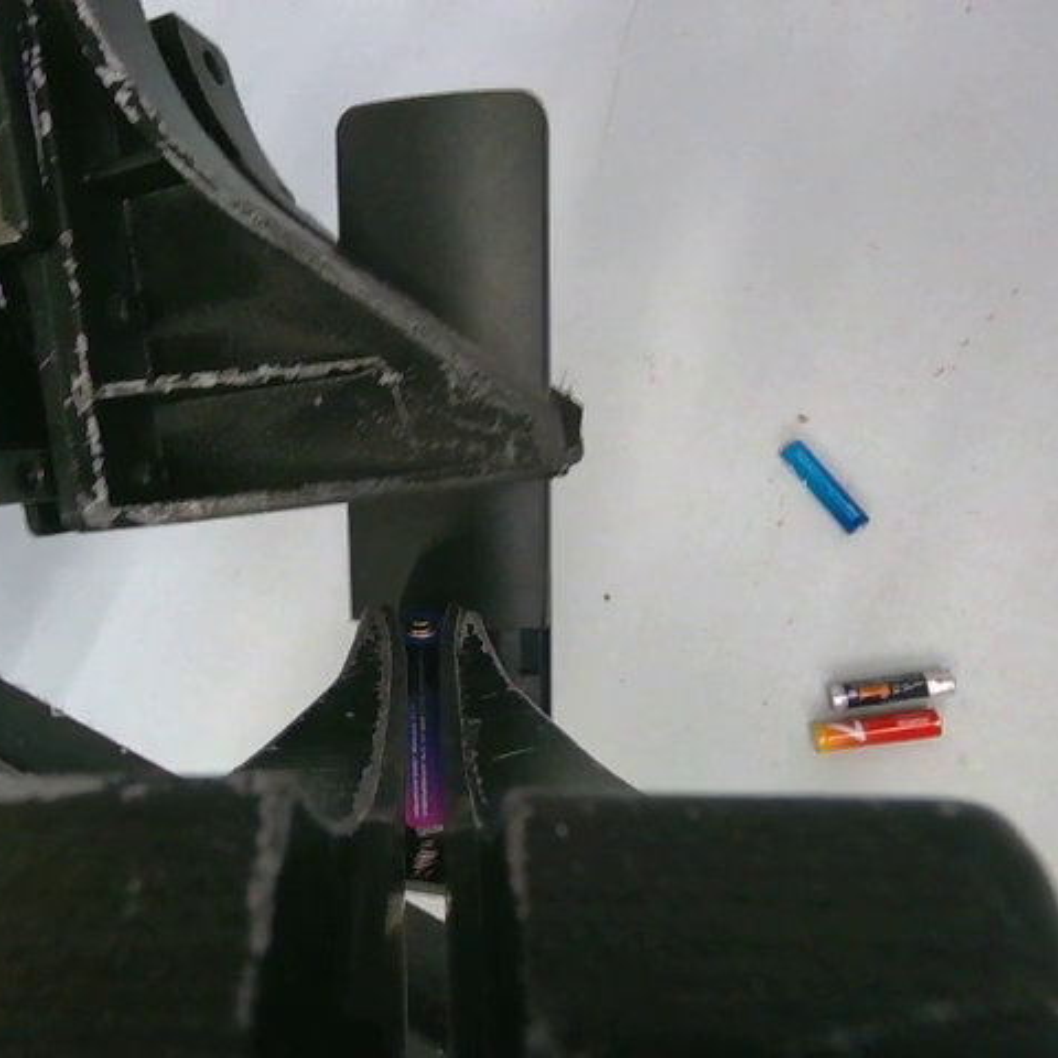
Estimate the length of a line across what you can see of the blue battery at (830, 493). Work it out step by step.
Real size ≈ 4.4 cm
Edges: (787, 443), (861, 528)
Size in the image = sqrt((861 - 787)^2 + (528 - 443)^2) = 113 px
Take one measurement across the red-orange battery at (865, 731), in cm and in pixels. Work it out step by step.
Real size ≈ 4.4 cm
Edges: (814, 738), (941, 721)
Size in the image = sqrt((941 - 814)^2 + (738 - 721)^2) = 128 px
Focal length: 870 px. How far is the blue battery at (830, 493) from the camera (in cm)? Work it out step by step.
Depth = focal length * real size / size in the image = 870 * 4.4 / 113 = 33.9 cm
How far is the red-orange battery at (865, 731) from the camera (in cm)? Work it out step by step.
Depth = focal length * real size / size in the image = 870 * 4.4 / 128 = 29.9 cm
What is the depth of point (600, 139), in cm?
43.0
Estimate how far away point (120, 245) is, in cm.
15.5
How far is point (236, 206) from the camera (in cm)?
14.4
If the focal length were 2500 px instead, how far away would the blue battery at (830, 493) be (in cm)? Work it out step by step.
Depth = focal length * real size / size in the image = 2500 * 4.4 / 113 = 97.3 cm
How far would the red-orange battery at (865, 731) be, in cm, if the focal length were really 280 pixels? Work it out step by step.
Depth = focal length * real size / size in the image = 280 * 4.4 / 128 = 9.6 cm
